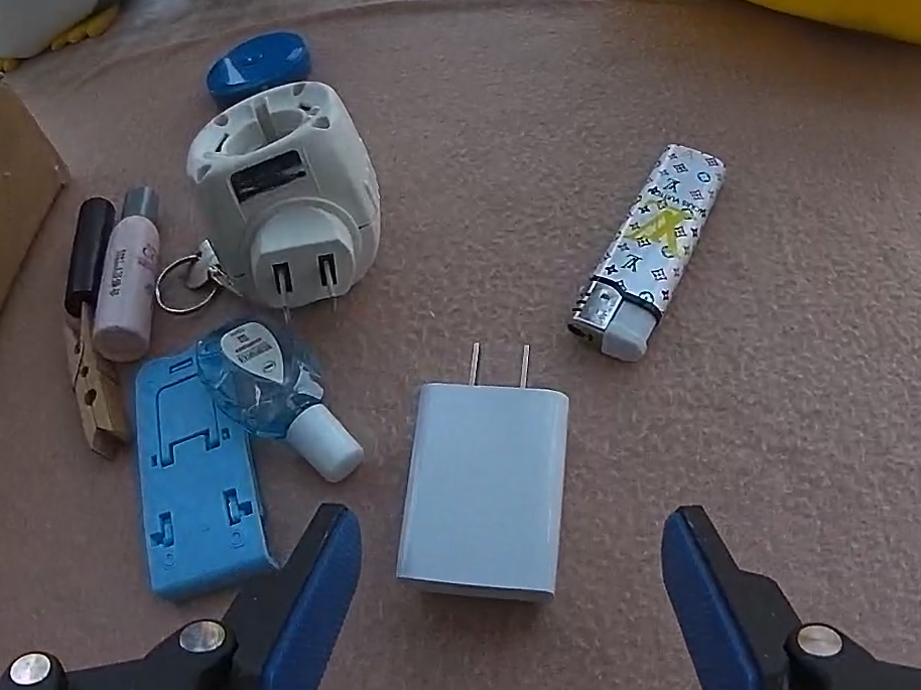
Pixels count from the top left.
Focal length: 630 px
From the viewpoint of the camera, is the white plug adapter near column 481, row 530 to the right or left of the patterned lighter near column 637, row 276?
Left

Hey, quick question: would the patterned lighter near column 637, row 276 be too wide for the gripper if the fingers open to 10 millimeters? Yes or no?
Yes

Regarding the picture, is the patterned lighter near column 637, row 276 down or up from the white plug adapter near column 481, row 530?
Up

